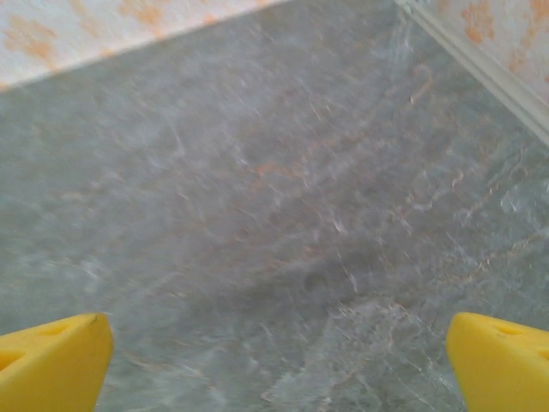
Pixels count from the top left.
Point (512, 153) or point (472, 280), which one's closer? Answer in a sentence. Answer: Point (472, 280) is closest.
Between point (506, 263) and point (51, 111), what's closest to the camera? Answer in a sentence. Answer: Point (506, 263) is nearer.
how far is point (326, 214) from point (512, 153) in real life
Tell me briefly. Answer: Somewhere around 15 cm.
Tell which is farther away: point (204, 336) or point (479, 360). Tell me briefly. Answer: Looks like point (204, 336).
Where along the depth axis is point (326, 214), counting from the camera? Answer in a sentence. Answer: I'd say 25 cm.
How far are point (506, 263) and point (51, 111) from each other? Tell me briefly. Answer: Close to 45 cm.
